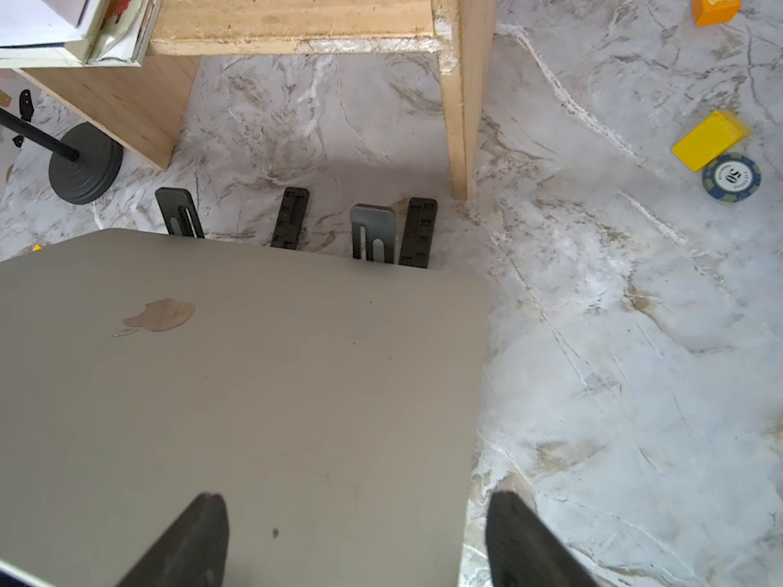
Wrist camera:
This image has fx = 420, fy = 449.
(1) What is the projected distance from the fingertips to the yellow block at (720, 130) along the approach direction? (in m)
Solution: 0.310
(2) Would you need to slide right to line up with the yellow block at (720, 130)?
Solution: Yes
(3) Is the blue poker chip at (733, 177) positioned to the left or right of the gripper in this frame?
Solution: right
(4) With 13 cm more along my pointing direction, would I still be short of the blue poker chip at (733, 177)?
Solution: Yes
